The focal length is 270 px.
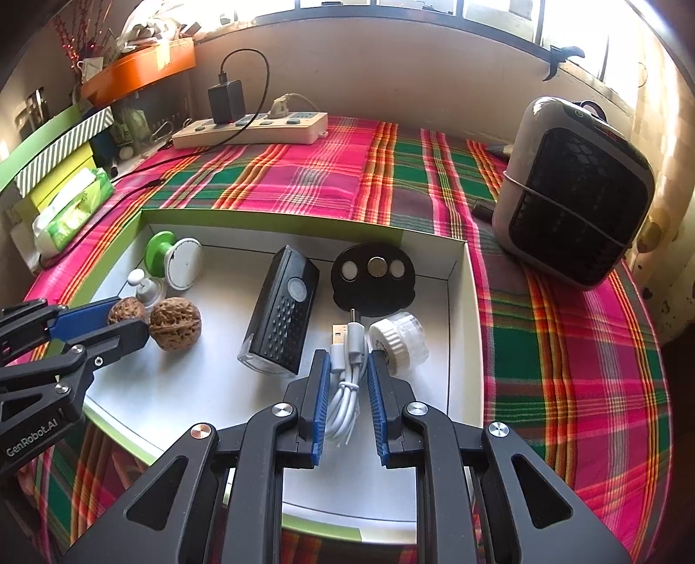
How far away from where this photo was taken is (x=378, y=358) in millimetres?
113

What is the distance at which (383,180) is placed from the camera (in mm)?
240

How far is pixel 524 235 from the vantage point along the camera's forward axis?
157 millimetres

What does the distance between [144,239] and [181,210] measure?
0.054 metres

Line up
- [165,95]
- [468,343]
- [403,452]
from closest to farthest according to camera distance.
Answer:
[403,452] < [468,343] < [165,95]

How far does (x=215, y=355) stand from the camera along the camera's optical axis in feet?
0.430

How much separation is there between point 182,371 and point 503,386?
0.585ft

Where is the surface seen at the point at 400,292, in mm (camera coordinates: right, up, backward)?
(29, -1, -140)

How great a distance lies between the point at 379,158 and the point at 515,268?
19.2 centimetres

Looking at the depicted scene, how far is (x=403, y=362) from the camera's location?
4.44 inches

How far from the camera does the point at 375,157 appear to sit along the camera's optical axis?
10.97 inches

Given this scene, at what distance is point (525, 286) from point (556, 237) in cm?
4.4

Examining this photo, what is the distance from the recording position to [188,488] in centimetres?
4.2

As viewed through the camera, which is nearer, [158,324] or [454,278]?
[158,324]

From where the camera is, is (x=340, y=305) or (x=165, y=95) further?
(x=165, y=95)

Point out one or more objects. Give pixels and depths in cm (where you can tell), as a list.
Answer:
- small heater [573, 213]
- power strip [252, 128]: 29.4 cm
- black disc [373, 277]: 13.9 cm
- coiled white USB cable [345, 372]
- small white round cap [399, 337]: 11.2 cm
- black light [285, 316]: 12.2 cm

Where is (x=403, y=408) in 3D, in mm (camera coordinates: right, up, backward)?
(19, -38, -80)

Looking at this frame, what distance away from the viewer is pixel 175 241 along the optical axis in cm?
16.2
